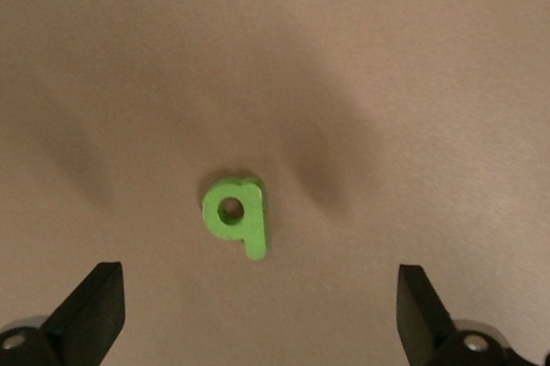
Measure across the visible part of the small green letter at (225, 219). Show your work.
True span ≈ 2.4 cm
Edge pixels: (204, 219), (264, 219)
Apparent span = 264 − 204 = 60 px
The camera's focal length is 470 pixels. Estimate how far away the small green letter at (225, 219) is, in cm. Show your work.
Distance from the camera = focal length × true span / apparent span = 470 × 2.4 / 60 = 18.8 cm
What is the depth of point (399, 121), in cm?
17.9
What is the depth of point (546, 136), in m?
0.178
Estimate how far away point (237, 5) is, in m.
0.172
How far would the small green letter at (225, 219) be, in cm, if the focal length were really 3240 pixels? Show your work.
Distance from the camera = focal length × true span / apparent span = 3240 × 2.4 / 60 = 129.6 cm
